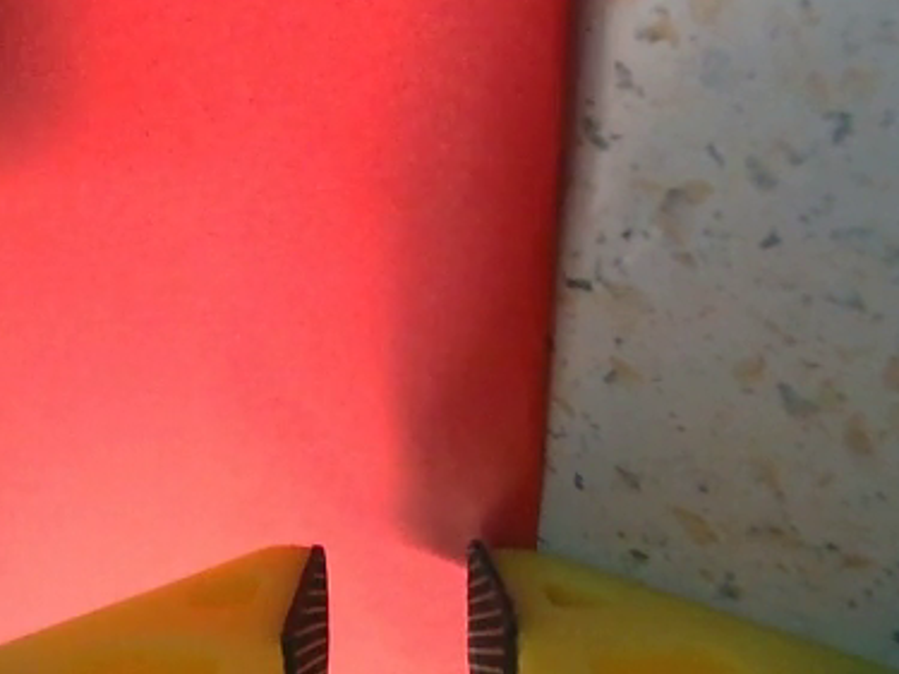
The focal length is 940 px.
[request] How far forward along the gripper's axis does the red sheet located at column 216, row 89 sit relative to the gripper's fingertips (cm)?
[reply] About 1.8 centimeters
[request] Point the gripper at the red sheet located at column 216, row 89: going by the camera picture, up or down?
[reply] Up
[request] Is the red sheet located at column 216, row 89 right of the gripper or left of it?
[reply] Left
